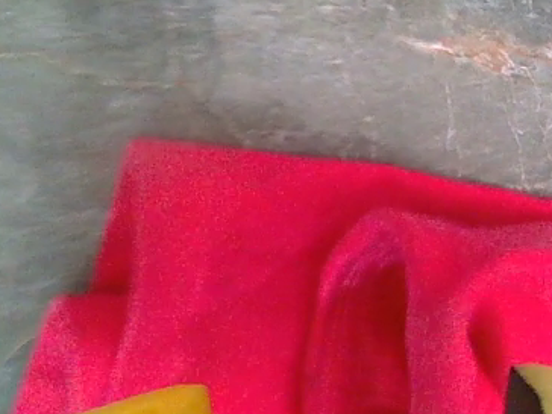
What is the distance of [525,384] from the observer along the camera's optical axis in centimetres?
8.2

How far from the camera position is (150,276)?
0.442 ft

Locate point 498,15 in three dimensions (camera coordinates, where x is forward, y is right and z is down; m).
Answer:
(0.148, 0.058, -0.050)

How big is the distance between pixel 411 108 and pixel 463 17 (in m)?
0.027

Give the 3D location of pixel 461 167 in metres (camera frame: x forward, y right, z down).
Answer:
(0.159, 0.051, -0.011)

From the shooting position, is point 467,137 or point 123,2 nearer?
point 123,2

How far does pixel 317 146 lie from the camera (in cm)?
15.0

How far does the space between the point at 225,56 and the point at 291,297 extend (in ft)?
0.198

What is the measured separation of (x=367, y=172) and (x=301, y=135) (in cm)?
2.0

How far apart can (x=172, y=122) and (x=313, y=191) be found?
0.122ft

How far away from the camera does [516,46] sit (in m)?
0.152

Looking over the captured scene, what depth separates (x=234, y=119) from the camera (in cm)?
14.4

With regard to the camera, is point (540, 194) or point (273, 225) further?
point (540, 194)

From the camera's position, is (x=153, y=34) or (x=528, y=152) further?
(x=528, y=152)

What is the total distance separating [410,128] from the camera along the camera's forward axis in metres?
0.153

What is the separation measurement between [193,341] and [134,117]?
0.173 feet

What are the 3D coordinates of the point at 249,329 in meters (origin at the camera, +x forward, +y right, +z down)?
(0.147, -0.006, 0.029)

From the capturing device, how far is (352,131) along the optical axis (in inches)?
5.91

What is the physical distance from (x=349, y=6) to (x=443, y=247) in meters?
0.063

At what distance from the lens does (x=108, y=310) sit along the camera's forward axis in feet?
0.454

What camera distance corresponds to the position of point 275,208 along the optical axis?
5.67 inches
